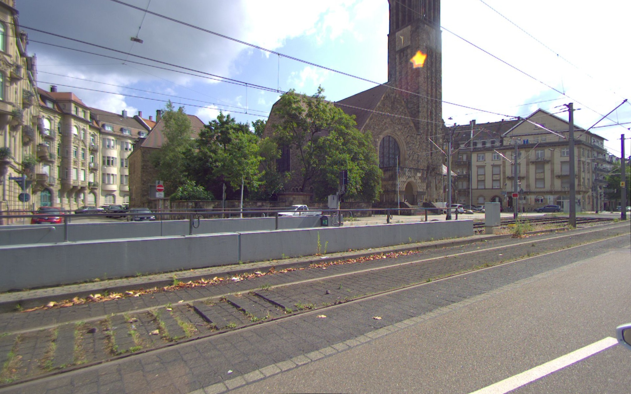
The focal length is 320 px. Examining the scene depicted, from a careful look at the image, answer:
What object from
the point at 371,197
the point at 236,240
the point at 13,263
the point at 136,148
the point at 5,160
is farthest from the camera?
the point at 136,148

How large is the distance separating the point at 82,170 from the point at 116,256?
223 ft

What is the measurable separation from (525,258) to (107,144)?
257ft

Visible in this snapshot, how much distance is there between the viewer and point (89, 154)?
211ft

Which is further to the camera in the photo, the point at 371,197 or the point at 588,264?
the point at 371,197

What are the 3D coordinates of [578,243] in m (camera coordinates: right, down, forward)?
(8.79, 1.42, 10.92)

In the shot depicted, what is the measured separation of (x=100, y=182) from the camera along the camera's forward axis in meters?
66.9

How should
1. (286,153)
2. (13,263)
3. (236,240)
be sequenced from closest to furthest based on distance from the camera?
1. (13,263)
2. (236,240)
3. (286,153)

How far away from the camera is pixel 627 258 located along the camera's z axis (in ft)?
26.7

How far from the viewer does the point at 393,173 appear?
46913mm

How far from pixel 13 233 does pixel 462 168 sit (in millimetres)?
83086

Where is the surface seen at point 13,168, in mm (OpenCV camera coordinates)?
(-28843, -2775, 30687)

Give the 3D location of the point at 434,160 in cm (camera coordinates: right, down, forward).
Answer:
(2148, -696, 5938)

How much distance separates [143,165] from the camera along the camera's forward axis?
150ft

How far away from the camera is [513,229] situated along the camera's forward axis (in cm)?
1419

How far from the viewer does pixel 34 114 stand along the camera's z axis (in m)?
42.4

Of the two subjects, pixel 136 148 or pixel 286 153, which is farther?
pixel 286 153

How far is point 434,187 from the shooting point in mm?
59207

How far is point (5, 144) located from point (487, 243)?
3344cm

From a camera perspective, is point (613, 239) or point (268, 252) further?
point (613, 239)

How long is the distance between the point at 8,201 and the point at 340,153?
29229 mm

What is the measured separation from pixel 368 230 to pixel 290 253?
8.99ft

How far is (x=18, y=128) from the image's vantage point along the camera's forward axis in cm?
3233
